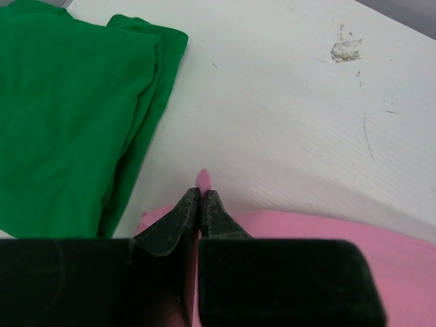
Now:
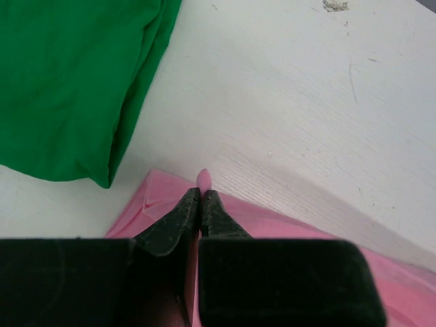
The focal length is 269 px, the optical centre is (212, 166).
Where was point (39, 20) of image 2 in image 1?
[43, 94]
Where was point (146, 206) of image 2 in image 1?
hidden
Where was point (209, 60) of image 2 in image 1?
[208, 119]
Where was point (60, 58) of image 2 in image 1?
[59, 128]
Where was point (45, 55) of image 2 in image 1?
[46, 126]
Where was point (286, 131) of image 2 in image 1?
[291, 194]
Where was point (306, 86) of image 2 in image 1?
[314, 144]
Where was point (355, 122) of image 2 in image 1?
[372, 183]
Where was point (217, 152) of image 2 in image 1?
hidden
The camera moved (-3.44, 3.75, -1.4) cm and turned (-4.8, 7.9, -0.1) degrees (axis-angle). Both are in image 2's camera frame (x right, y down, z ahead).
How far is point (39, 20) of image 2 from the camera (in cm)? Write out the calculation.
Same point in image 1: (43, 94)
Lens distortion: small
With the camera's turn undone = (43, 94) rotated by (4.8, -7.9, 0.1) degrees = (-20, 60)
Shift in x = -20 - 39 = -59 px
Pixels from centre = -20 - 212 = -232 px
Depth = (focal length × move right - pixels from centre × move ahead) / shift = (269 × (-3.44) - (-232) × (-1.4)) / (-59) = (-925.36 - 324.8) / (-59) = -1250.16 / (-59) = 21.2 cm
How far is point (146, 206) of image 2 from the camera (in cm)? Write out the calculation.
Same point in image 1: hidden, so can't triangulate
Depth ≈ 23.5 cm
